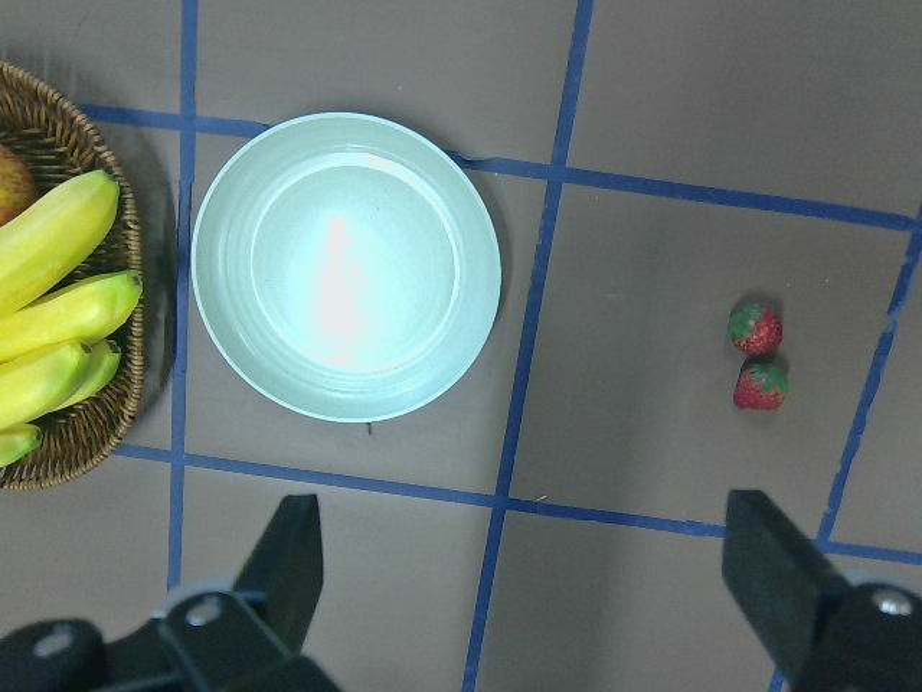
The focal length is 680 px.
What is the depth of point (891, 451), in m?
0.476
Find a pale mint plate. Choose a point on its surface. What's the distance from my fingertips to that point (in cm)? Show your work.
Where the fingertips would meet: pixel (520, 507), depth ≈ 15.9 cm
Pale mint plate: pixel (347, 253), depth ≈ 44.1 cm
Ahead = object depth - fingertip depth = 44.1 - 15.9 = 28.2 cm
Right of the fingertips ≈ -9.3 cm
Down from the fingertips ≈ -9.8 cm
Distance = √(ahead² + right² + down²) = √(28.2² + (-9.3)² + (-9.8)²) = 31.3 cm
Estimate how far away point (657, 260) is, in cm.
44.3
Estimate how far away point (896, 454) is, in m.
0.476
